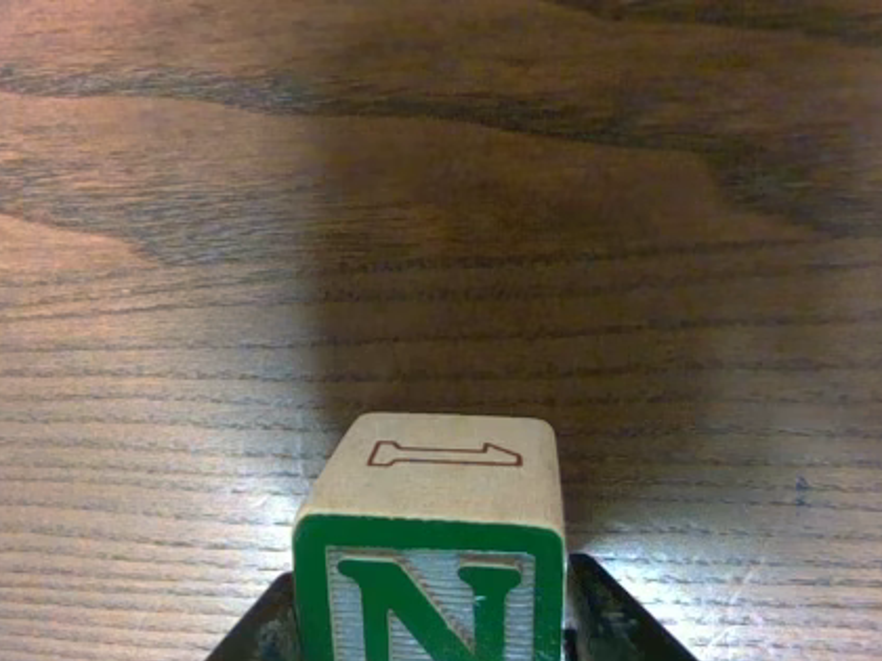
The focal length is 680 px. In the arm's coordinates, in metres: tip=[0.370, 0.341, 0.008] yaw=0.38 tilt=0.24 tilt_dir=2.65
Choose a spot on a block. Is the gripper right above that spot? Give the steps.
Block: at (429, 521)
Going straight down, the gripper lands at: (418, 624)
Offset right in the image ≈ 0.004 m
Offset up in the image ≈ 0.023 m
Image right, in the arm's axes = (cos(yaw), sin(yaw)) = (cos(0.38), sin(0.38)) = (0.929, 0.371)
Image up, in the arm's axes = (-sin(yaw), cos(yaw)) = (-0.371, 0.929)
Move = offset right · image right + offset up · image up = 0.004 · (0.929, 0.371) + 0.023 · (-0.371, 0.929) = (-0.005, 0.023) m
New position = tip + move = (0.370, 0.341) + (-0.005, 0.023) = (0.365, 0.364) m
Distance to move = √((-0.005)² + 0.023²) = 0.024 m
Lined up (within 0.02 m)? 0.024 ≥ 0.02, so no
